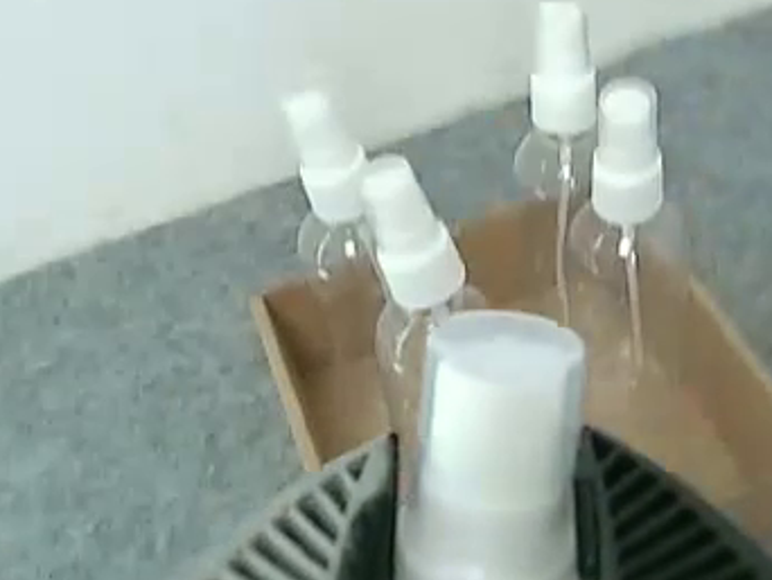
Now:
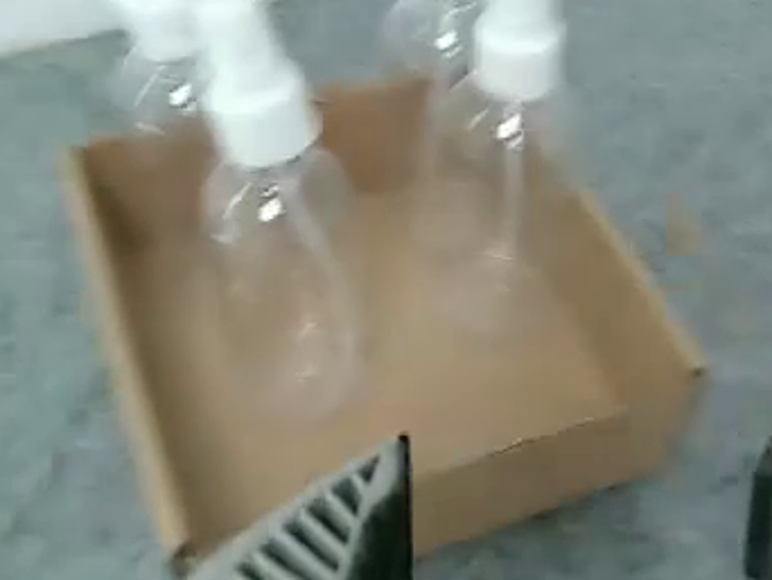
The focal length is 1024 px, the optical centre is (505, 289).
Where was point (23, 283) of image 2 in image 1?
[226, 411]
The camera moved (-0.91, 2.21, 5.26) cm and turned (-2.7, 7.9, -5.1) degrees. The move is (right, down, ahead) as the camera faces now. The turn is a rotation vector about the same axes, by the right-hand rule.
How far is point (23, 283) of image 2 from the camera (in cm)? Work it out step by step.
Match in image 1: (226, 411)
Lens distortion: small
Corrected for the turn = (226, 411) rotated by (2.7, -7.9, 5.1) degrees = (61, 334)
Shift in y = 334 - 283 = 51 px
Pixels from centre = 334 - 289 = 45 px
Depth = (focal length * move down - pixels from centre * move ahead) / shift = (1024 * 2.21 - 45 * 5.26) / 51 = (2263.04 - 236.7) / 51 = 2026.34 / 51 = 39.7 cm
